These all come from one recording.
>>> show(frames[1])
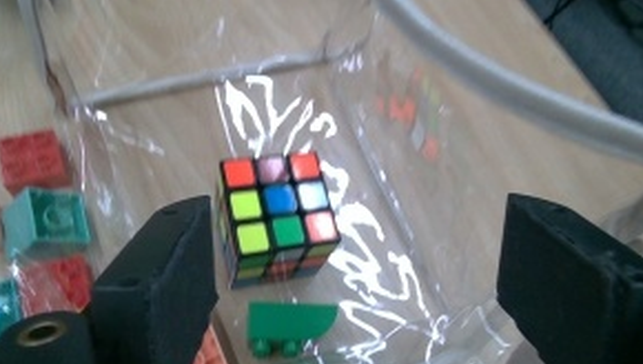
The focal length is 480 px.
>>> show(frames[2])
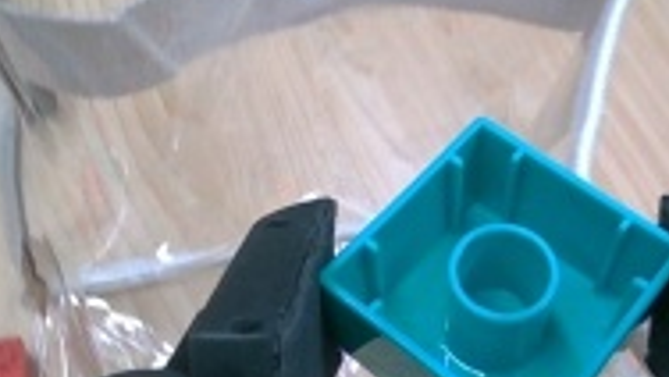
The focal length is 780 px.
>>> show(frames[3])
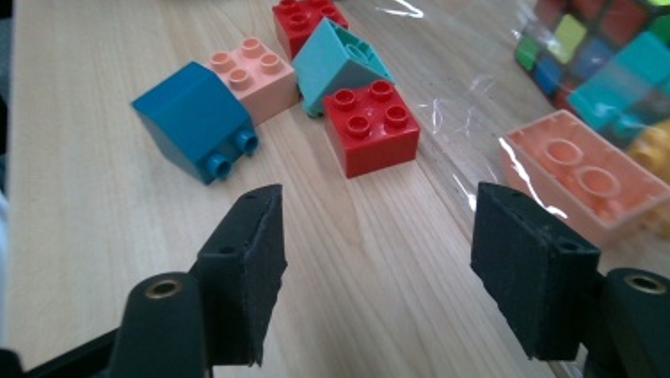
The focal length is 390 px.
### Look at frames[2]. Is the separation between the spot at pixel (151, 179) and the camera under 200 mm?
No

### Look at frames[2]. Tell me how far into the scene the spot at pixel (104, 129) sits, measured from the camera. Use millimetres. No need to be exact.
380 mm, roughly.

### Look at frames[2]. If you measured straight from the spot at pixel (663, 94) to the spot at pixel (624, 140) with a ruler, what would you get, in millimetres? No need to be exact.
Approximately 54 mm.

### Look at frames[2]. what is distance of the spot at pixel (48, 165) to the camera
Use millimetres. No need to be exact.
It's about 365 mm away.

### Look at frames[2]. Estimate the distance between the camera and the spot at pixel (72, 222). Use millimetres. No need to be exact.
348 mm or so.

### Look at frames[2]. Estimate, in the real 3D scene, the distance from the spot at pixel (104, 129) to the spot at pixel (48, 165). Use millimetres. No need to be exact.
That's roughly 31 mm.

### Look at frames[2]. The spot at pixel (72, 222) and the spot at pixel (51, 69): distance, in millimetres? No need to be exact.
I'd say 175 mm.

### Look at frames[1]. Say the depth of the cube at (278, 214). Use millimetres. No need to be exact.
Looks like 251 mm.

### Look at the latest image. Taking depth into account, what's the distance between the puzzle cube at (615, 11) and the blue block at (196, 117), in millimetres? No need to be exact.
Roughly 163 mm.

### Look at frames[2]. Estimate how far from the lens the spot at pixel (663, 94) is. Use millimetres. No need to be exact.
I'd estimate 446 mm.

